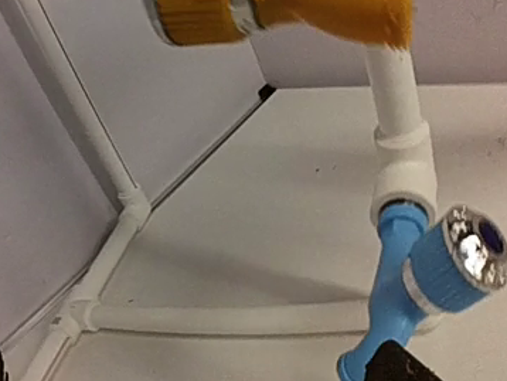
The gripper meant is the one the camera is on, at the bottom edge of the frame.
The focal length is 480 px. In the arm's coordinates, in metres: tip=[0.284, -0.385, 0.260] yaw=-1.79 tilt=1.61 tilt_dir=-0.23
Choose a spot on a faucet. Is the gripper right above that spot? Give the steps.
Faucet: pixel (443, 266)
Going straight down, the gripper lands: below the picture
Offset right in the picture ≈ 0.080 m
Offset up in the picture ≈ 0.060 m
Picture right, in the arm's axes = (cos(yaw), sin(yaw)) = (cos(-1.79), sin(-1.79)) = (-0.217, -0.976)
Picture up, in the arm's axes = (-sin(yaw), cos(yaw)) = (0.976, -0.217)
Move = offset right * picture right + offset up * picture up = 0.080 * (-0.217, -0.976) + 0.060 * (0.976, -0.217) = (0.041, -0.091) m
New position = tip + move = (0.284, -0.385) + (0.041, -0.091) = (0.325, -0.476) m
Distance to move = sqrt(0.041^2 + (-0.091)^2) = 0.100 m
Lined up (within 0.02 m)? 0.100 >= 0.02, so no
